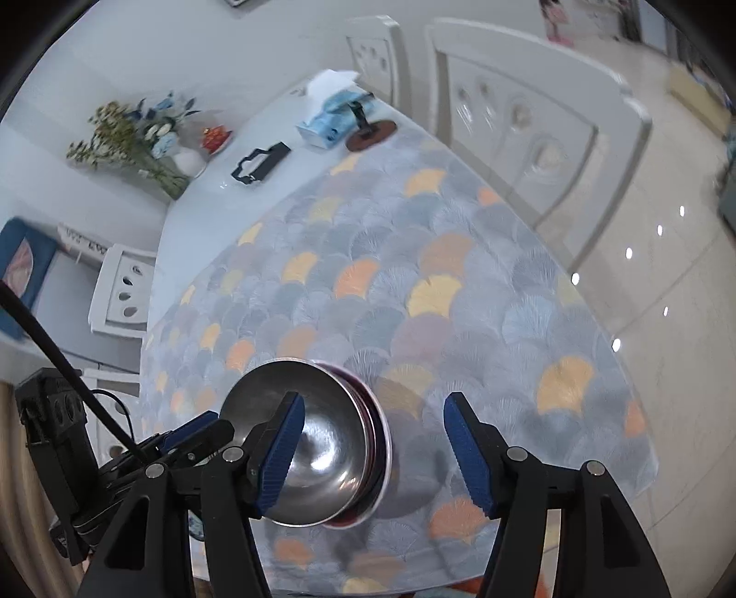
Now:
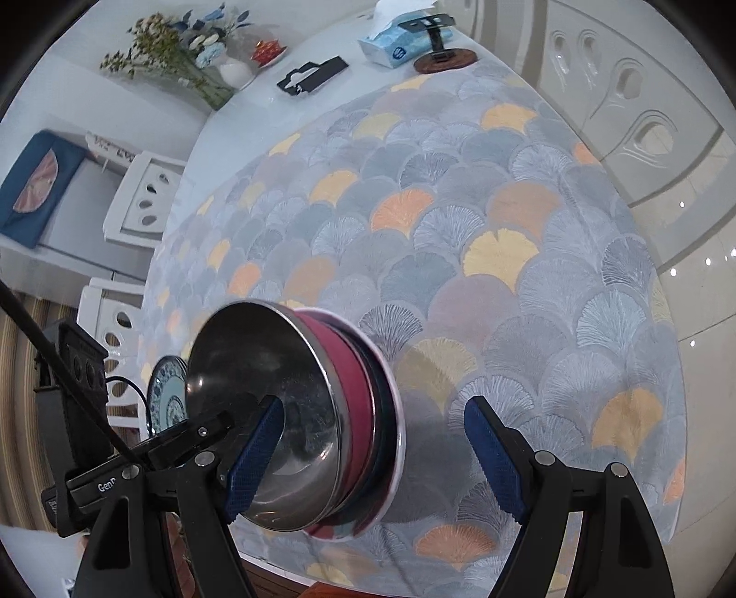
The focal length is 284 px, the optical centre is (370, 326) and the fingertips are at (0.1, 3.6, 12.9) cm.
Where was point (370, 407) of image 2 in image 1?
[369, 421]
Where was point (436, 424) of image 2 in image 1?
[414, 428]
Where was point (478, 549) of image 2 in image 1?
[476, 520]
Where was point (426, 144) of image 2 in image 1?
[365, 220]
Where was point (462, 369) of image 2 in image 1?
[424, 383]
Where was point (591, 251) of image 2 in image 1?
[501, 271]
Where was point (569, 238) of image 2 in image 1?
[482, 267]
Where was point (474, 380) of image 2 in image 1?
[435, 389]
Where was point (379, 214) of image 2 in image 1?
[339, 284]
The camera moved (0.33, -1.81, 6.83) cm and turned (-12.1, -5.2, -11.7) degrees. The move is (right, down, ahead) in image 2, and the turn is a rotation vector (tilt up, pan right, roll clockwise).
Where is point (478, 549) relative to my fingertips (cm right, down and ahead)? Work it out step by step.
Match in image 1: (476, 520)
Lens distortion: too large to triangulate
Depth ≈ 14.2 cm
Right of the camera ≈ 7.5 cm
Down from the camera ≈ 15.6 cm
From the fingertips = (right, down, depth) - fingertips = (7.5, 15.6, 14.2) - (0.1, 3.6, 12.9) = (7.4, 12.0, 1.3) cm
Would the fingertips close on that exact spot? no
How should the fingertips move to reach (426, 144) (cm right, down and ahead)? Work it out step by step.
Match in image 1: (365, 220)
Lens distortion: too large to triangulate
Depth ≈ 22.5 cm
Right of the camera ≈ 5.3 cm
Down from the camera ≈ -17.2 cm
From the fingertips = (right, down, depth) - fingertips = (5.3, -17.2, 22.5) - (0.1, 3.6, 12.9) = (5.2, -20.8, 9.6) cm
Would the fingertips close on that exact spot? no
